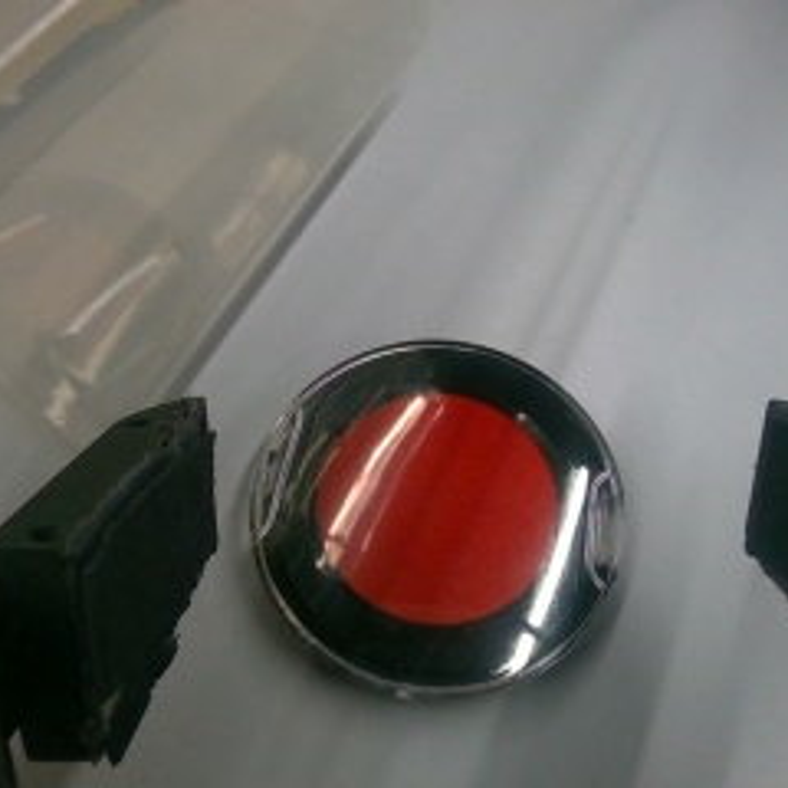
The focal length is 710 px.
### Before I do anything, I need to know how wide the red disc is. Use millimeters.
40

